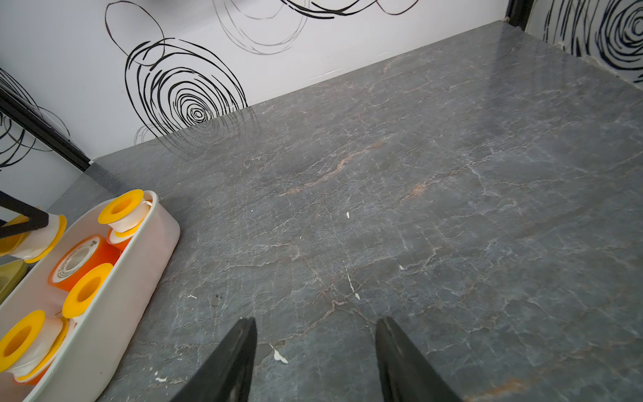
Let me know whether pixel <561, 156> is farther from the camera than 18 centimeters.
Yes.
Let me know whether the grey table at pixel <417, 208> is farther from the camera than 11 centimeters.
Yes.
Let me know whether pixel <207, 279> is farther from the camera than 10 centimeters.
Yes.
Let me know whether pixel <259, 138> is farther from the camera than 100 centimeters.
No.
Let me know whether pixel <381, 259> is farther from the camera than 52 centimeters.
No.
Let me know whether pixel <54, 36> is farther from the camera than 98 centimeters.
No.
